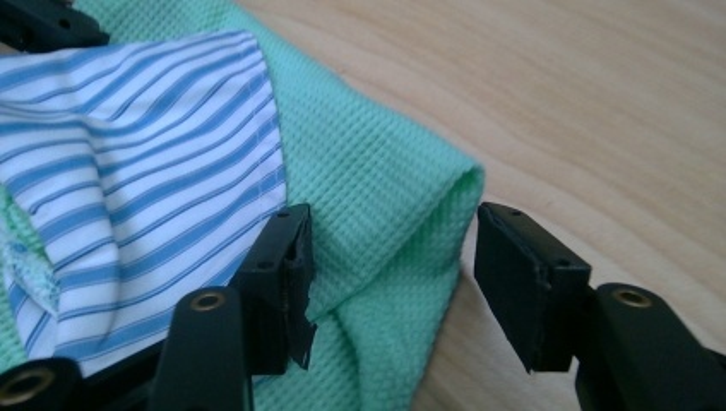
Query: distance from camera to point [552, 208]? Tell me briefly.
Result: Roughly 4.8 inches from the viewpoint.
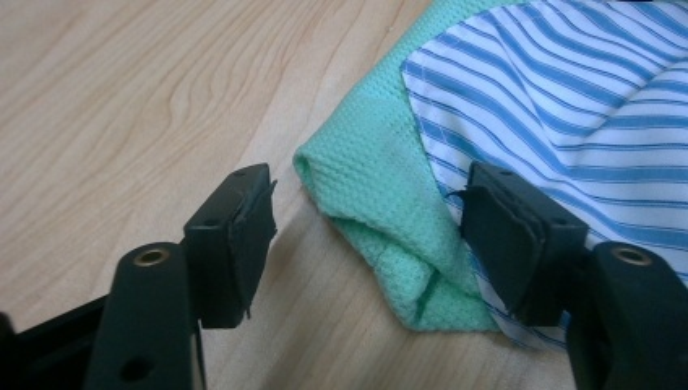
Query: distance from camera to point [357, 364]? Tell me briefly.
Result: Roughly 3.7 inches from the viewpoint.
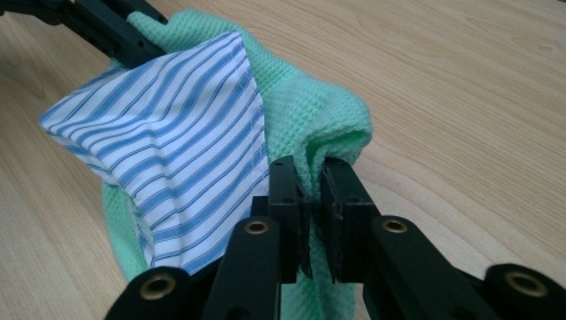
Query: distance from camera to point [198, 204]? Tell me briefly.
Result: Roughly 4.4 inches from the viewpoint.
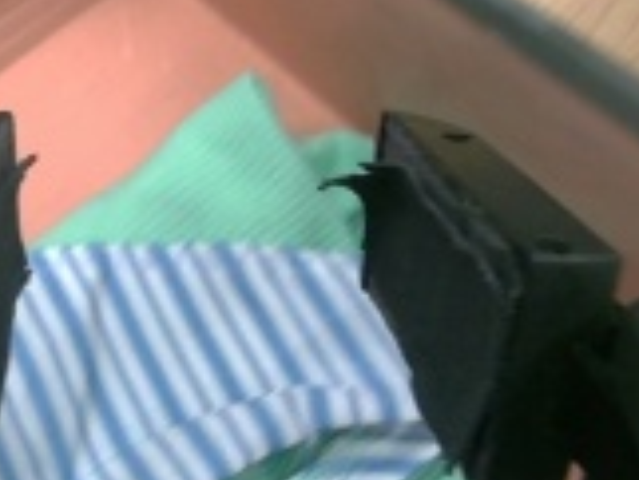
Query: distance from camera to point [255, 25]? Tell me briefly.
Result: Roughly 11.3 inches from the viewpoint.
